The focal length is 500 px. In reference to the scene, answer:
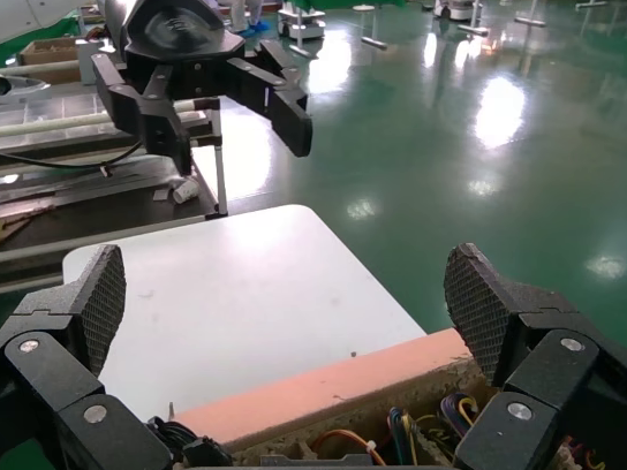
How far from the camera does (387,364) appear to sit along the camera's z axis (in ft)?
1.571

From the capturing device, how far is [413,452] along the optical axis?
41.2 centimetres

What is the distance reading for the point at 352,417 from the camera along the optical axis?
42.8 cm

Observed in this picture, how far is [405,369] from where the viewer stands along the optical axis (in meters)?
0.464

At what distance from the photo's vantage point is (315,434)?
41.2cm

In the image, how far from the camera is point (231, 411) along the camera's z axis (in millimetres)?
431

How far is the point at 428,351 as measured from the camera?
1.618 ft

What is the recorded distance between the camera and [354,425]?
430 millimetres
